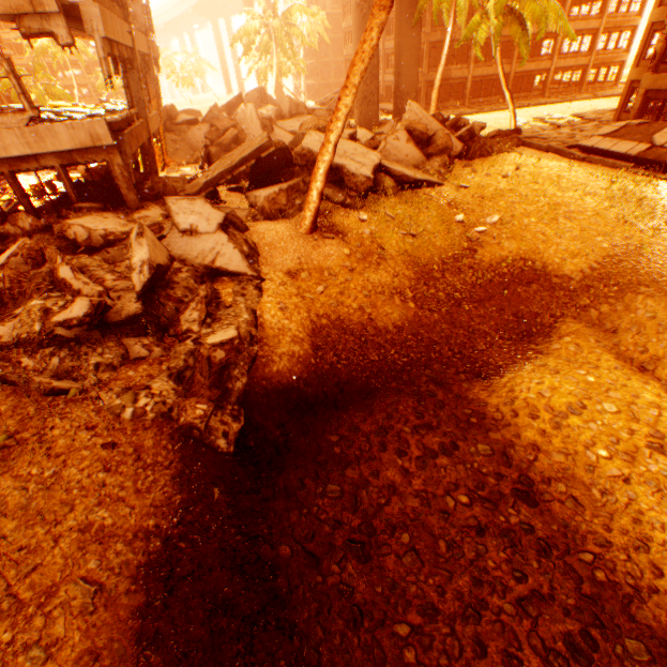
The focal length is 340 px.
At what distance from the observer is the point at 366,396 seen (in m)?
8.19

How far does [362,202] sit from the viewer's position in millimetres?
11135

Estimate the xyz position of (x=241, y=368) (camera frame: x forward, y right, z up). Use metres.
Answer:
(7.28, -1.95, -0.75)

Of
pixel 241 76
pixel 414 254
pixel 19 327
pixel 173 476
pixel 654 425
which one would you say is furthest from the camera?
pixel 241 76

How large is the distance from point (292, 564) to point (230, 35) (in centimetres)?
9478

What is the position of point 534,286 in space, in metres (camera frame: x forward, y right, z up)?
(10.51, 6.20, 1.45)

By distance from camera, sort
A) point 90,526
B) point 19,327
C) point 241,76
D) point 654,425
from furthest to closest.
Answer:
1. point 241,76
2. point 654,425
3. point 19,327
4. point 90,526

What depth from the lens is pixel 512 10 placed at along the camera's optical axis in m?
17.3

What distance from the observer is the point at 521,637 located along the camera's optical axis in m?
4.80

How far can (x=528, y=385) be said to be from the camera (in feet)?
28.4

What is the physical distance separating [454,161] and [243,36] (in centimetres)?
3130

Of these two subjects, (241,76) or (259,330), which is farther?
(241,76)

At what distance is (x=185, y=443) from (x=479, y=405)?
263 inches

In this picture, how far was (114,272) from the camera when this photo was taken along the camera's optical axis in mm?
8023

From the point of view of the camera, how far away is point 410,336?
9.54 m

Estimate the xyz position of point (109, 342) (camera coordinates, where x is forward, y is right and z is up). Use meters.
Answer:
(6.82, -4.44, -0.17)

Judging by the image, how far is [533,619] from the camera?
4.98 meters

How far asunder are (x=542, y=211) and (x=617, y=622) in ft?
37.0

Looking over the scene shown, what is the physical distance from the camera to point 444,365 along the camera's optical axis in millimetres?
9439

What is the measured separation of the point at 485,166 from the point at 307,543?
54.2 ft

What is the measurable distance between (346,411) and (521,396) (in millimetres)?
4387

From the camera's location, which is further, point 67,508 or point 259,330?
point 259,330

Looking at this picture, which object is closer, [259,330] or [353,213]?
[259,330]
